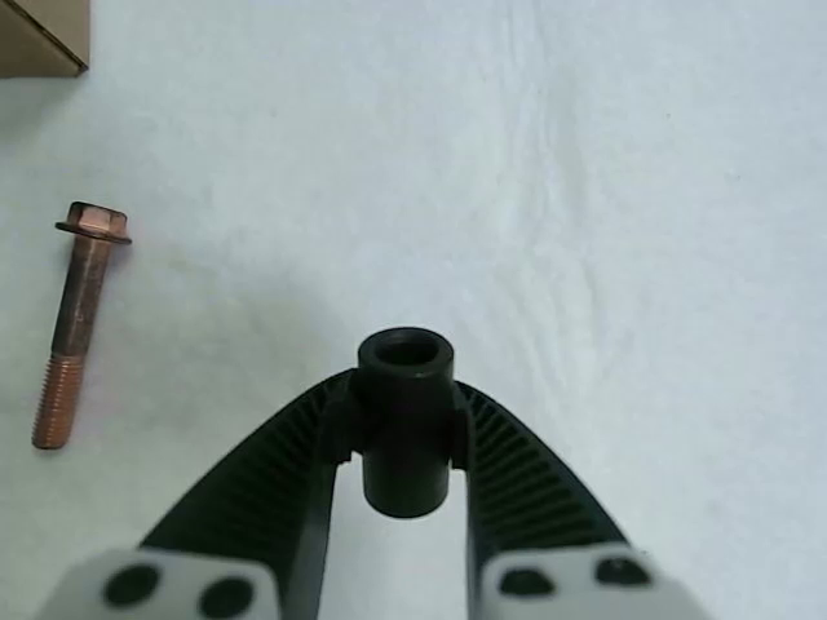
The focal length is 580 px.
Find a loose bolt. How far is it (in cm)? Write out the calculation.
Location: (78, 324)
Edges: (70, 435), (96, 205)
Size in the image = √((96 - 70)² + (435 - 205)²) = 231 px
Real size ≈ 7.1 cm
Depth = focal length × real size / size in the image = 580 × 7.1 / 231 = 17.8 cm
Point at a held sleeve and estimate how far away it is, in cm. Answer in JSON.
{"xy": [407, 389], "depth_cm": 11.8}
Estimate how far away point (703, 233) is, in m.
0.182
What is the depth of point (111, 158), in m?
0.185
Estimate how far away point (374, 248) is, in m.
0.183
